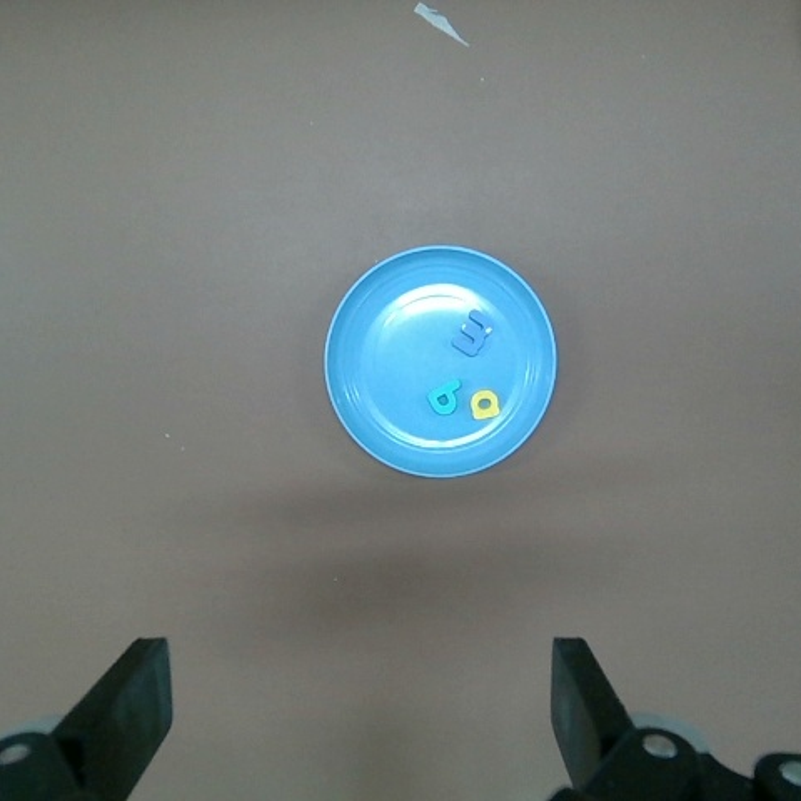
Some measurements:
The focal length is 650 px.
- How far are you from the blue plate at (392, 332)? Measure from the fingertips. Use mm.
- It's 420 millimetres.
